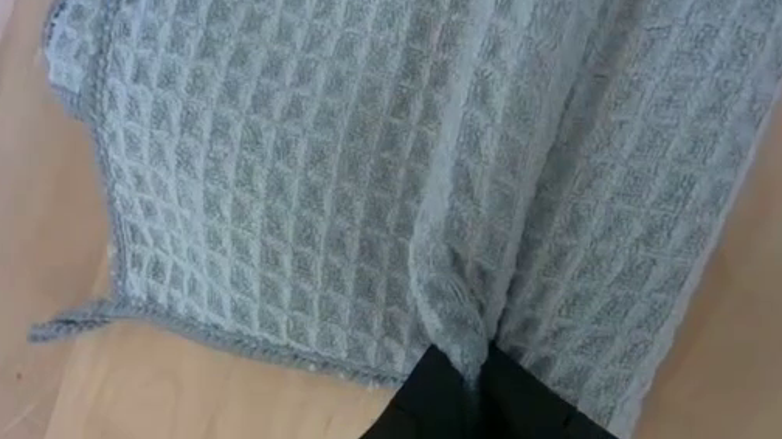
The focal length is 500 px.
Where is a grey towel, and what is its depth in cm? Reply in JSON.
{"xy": [416, 169], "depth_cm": 11.2}
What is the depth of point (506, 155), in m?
0.10
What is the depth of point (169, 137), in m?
0.12
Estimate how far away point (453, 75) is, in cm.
10.6
